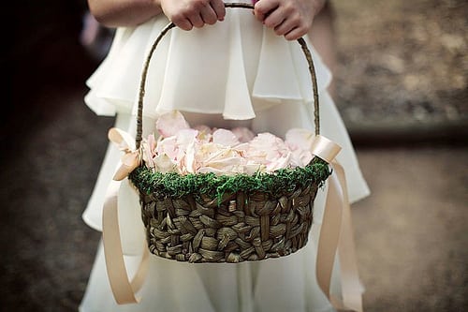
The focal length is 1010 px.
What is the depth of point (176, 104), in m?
1.235
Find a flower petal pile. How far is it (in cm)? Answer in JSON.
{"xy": [222, 148], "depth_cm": 118.1}
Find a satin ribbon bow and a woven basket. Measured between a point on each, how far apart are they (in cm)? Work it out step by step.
Satin ribbon bow: at (113, 229), depth: about 122.5 cm
Woven basket: at (228, 203), depth: about 113.8 cm
Gap across the image: about 14.5 cm
Depth gap = 122.5 - 113.8 = 8.7 cm
Total distance = sqrt(gap across the image^2 + depth gap^2) = sqrt(14.5^2 + 8.7^2) = 16.9 cm
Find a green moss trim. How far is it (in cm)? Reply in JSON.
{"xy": [228, 182], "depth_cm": 112.2}
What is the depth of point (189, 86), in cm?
123.5
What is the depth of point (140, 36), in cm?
128.7
